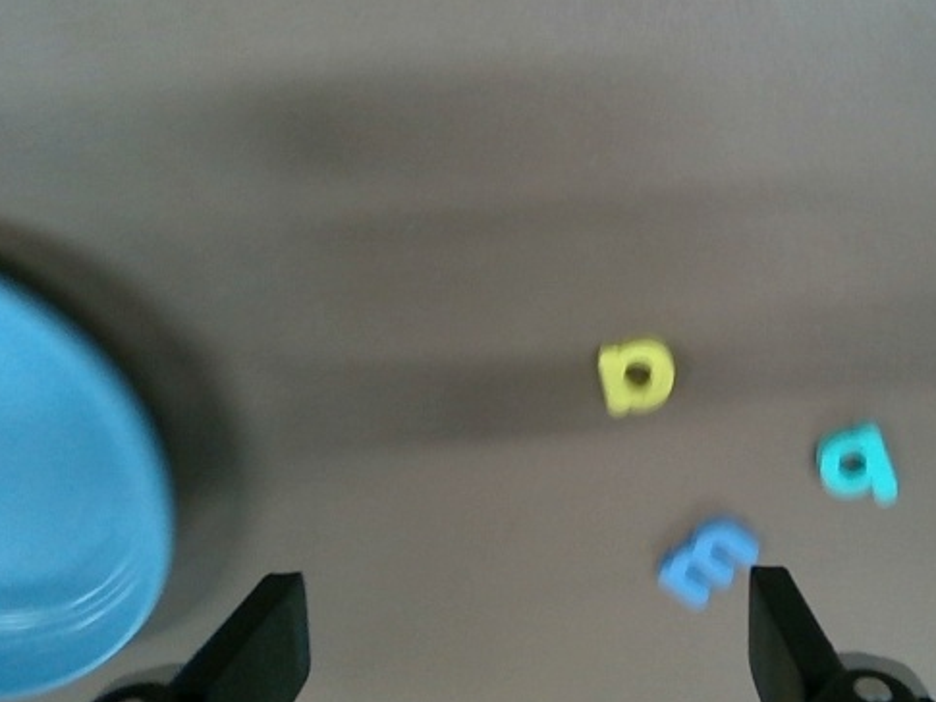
lateral offset of the blue plate at (64,513) from the gripper fingers, in cm? Answer: left: 19.2 cm
From the fingertips, how far forward (along the gripper axis) is the blue plate at (64,513), in cm? Answer: 12.4 cm
